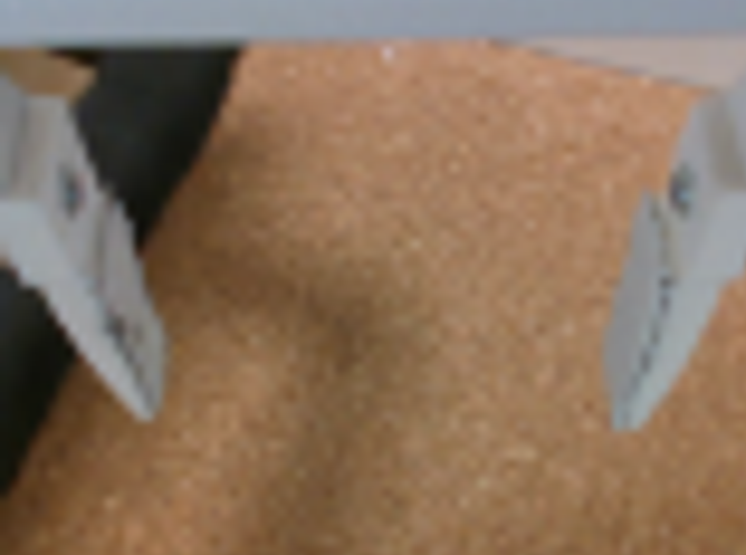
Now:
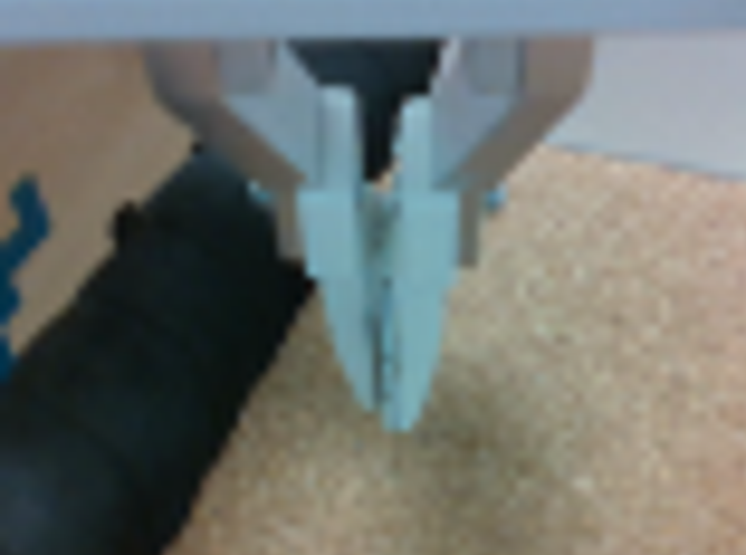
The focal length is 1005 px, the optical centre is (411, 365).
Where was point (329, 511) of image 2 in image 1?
out of view
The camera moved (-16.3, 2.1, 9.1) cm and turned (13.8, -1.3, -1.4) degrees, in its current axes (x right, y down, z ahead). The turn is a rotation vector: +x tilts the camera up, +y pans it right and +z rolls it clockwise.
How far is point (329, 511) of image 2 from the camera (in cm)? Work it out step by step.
Match in image 1: out of view, so can't triangulate
Estimated depth ≈ 30.8 cm
